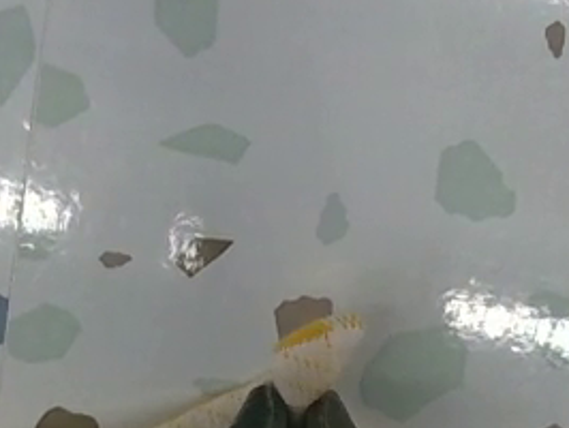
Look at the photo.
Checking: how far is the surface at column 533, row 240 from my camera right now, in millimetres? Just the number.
140
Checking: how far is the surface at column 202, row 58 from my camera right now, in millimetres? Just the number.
136
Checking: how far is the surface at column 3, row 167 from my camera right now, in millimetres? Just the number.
142
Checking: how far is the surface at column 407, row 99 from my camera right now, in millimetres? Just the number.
136
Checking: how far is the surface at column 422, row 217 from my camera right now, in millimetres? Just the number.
140
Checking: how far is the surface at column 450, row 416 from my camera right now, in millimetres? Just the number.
150
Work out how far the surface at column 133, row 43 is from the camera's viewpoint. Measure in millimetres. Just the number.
136
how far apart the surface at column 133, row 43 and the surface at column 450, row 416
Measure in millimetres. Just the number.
84
